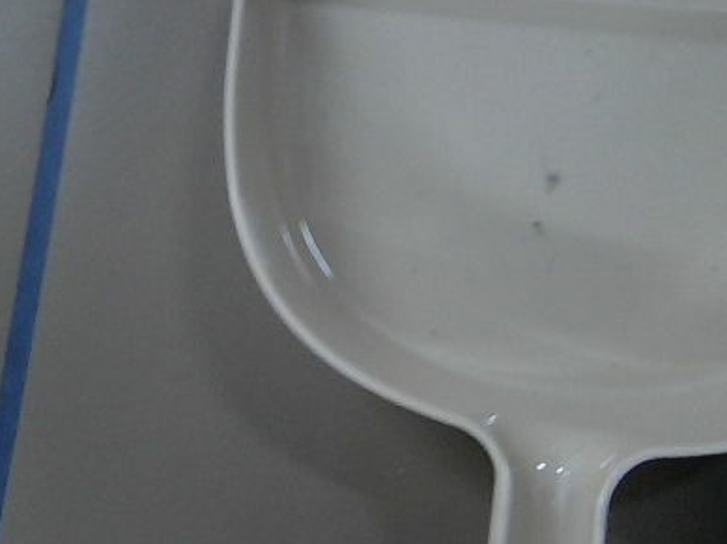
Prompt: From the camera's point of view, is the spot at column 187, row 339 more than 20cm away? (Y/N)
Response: Y

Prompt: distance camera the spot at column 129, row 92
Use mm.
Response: around 324mm

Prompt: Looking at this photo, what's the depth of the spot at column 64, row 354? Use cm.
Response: around 31.6cm

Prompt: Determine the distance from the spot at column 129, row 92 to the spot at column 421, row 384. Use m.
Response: around 0.153m

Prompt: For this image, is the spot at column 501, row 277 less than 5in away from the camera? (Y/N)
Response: N

